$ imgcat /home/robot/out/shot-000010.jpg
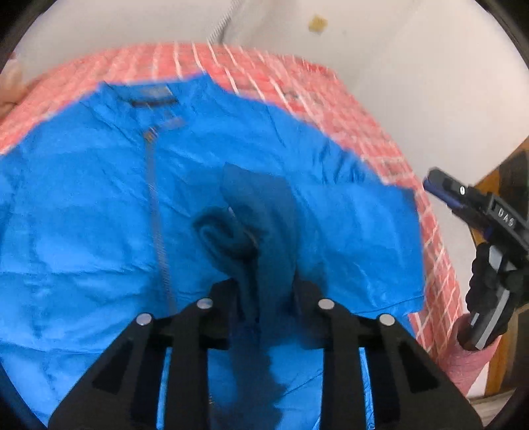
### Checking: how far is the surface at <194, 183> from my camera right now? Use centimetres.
Close to 17.4 cm.

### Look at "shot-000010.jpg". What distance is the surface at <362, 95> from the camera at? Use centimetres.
That's 110.9 cm.

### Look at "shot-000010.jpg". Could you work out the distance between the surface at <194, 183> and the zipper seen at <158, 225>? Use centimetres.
About 5.1 cm apart.

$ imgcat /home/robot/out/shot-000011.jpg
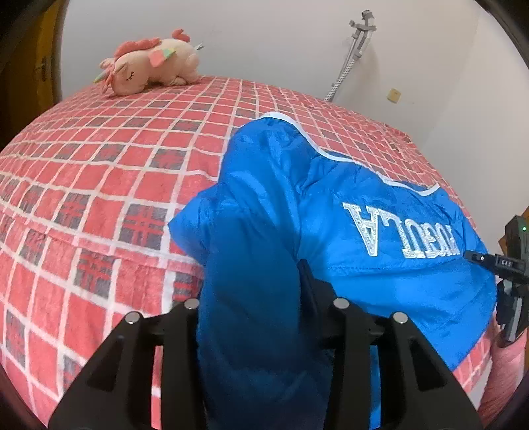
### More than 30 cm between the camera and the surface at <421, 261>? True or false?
false

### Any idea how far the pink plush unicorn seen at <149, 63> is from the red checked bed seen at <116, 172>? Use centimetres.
I get 38.0 cm.

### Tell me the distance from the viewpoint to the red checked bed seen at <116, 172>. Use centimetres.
The red checked bed seen at <116, 172> sits about 18.5 cm away.

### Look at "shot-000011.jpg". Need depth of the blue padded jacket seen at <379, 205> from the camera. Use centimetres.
Roughly 17.7 cm.

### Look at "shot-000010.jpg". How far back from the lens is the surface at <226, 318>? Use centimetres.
It's 7.1 cm away.

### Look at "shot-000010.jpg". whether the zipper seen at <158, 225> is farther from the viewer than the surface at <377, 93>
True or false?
false

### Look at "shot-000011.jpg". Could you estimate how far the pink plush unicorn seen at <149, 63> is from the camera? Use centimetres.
About 33.0 cm from the camera.

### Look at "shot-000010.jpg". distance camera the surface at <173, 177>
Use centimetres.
16.8 cm.

